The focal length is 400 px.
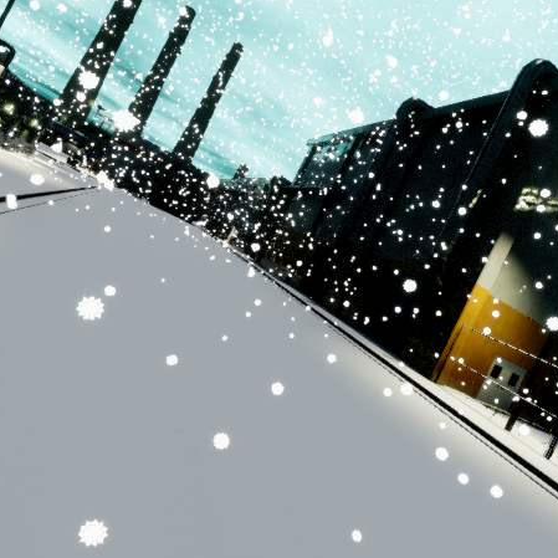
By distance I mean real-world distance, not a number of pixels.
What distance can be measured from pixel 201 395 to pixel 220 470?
1.76 meters

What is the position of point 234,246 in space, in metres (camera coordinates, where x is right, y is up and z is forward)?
(-6.05, 4.73, 56.46)

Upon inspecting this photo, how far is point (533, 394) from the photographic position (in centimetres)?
2151

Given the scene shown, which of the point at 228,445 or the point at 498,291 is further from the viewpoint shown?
the point at 498,291

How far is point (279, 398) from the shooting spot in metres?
7.64

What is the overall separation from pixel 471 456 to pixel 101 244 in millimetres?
13065

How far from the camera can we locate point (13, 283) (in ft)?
23.2

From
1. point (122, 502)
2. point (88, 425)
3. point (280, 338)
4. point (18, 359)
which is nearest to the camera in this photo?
point (122, 502)

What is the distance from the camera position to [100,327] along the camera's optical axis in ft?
22.9

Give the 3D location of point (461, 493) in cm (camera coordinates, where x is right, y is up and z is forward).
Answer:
(335, -389, 720)

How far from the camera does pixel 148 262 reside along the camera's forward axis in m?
15.0

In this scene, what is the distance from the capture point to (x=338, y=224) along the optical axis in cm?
3287

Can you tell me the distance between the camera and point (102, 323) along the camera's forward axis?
721cm

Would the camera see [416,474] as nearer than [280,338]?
Yes

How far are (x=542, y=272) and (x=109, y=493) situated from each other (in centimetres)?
2228

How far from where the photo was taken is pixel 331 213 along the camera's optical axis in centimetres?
3493

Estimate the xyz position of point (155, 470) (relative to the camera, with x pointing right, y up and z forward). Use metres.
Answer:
(-1.18, -1.85, 4.12)

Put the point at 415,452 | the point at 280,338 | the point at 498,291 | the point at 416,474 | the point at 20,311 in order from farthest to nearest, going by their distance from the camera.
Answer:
the point at 498,291 > the point at 280,338 > the point at 415,452 > the point at 416,474 > the point at 20,311

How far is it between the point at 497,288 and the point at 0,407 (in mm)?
20049

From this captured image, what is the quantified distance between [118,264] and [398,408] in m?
9.27

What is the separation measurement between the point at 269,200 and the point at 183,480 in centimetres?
4728

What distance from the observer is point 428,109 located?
1032 inches

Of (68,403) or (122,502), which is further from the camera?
(68,403)
